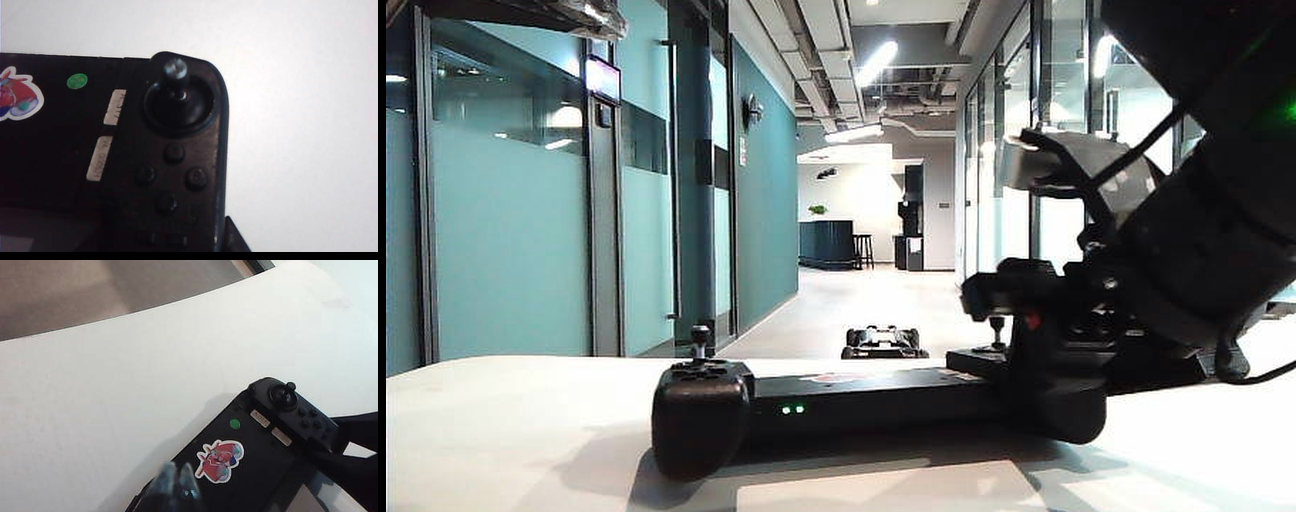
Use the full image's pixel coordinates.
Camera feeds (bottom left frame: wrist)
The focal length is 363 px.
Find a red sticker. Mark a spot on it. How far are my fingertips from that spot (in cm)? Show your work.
Where the fingertips would meet: at (176, 480), depth ≈ 9.5 cm
Red sticker: at (221, 457), depth ≈ 31.7 cm
Forward = object depth - fingertip depth = 31.7 - 9.5 = 22.2 cm
Right of the fingertips ≈ 1.7 cm
Down from the fingertips ≈ 6.8 cm
Distance = sqrt(forward^2 + right^2 + down^2) = sqrt(22.2^2 + 1.7^2 + 6.8^2) = 23.3 cm
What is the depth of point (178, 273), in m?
1.529
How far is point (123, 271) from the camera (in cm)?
141.6
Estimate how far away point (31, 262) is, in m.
1.274
